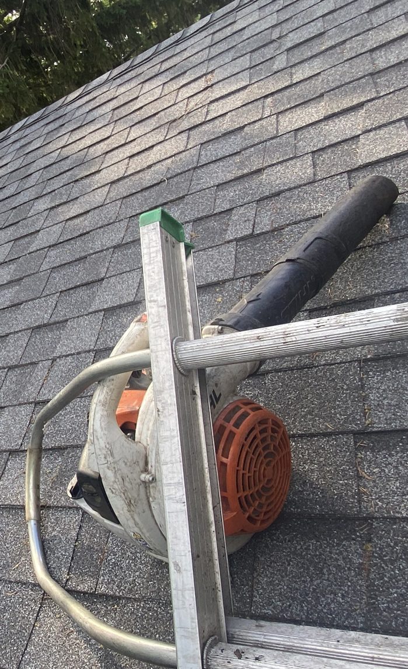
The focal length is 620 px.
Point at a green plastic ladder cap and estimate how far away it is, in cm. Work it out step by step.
Position in the image: (166, 225)
Endpoints: (145, 211), (193, 245)
Size in the image = √((193 − 145)² + (245 − 211)²) = 59 px
Physical size ≈ 6.7 cm
Depth = focal length × physical size ÷ size in the image = 620 × 6.7 ÷ 59 = 70.4 cm
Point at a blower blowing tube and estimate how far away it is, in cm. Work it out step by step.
Position in the image: (312, 258)
Endpoints: (234, 329), (393, 182)
Size in the image = √((393 − 234)² + (329 − 182)²) = 217 px
Physical size ≈ 35.5 cm
Depth = focal length × physical size ÷ size in the image = 620 × 35.5 ÷ 217 = 101.4 cm
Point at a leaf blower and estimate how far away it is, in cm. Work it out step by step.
Position in the image: (233, 415)
Endpoints: (115, 532), (383, 179)
Size in the image = √((383 − 115)² + (532 − 179)²) = 443 px
Physical size ≈ 55.5 cm
Depth = focal length × physical size ÷ size in the image = 620 × 55.5 ÷ 443 = 77.7 cm
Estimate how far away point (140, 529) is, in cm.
74.8
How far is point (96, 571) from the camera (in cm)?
94.3
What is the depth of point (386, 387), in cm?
88.9
